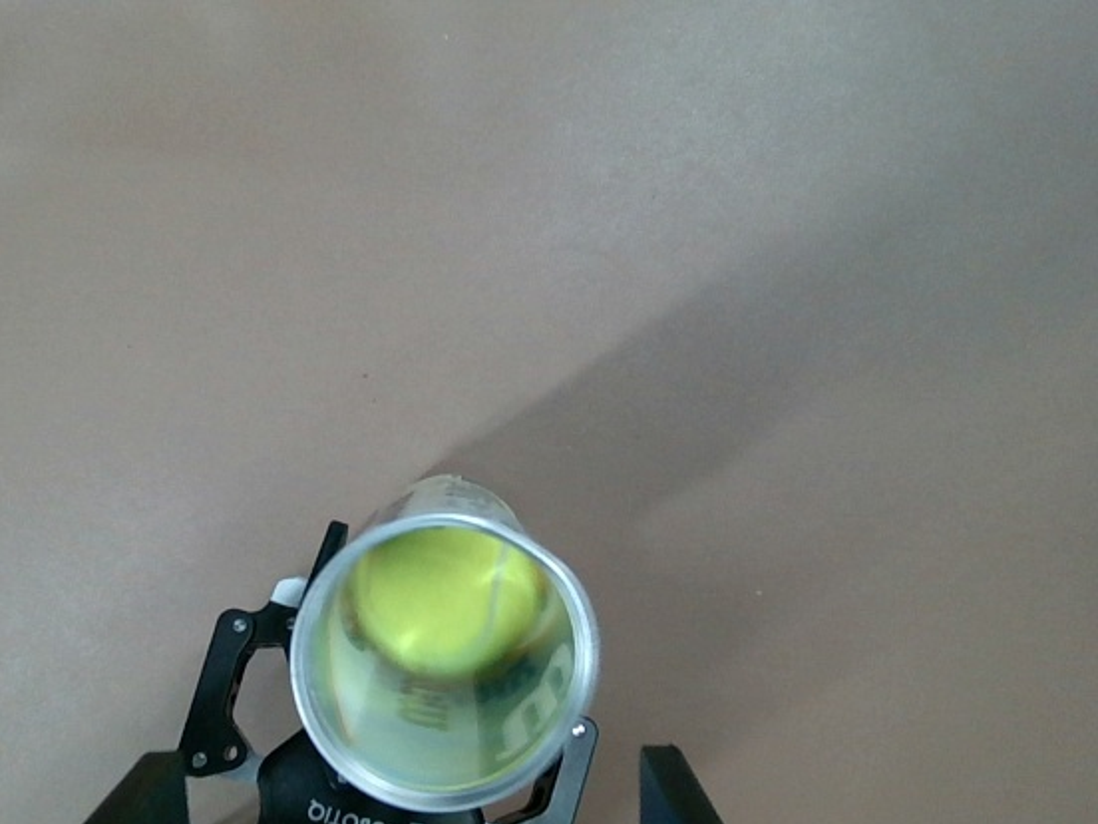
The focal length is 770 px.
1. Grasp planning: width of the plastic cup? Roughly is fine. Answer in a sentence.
My estimate is 74 millimeters.
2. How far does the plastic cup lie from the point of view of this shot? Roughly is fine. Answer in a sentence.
I'd estimate 220 millimeters.
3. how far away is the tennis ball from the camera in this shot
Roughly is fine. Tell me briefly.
218 millimeters or so.
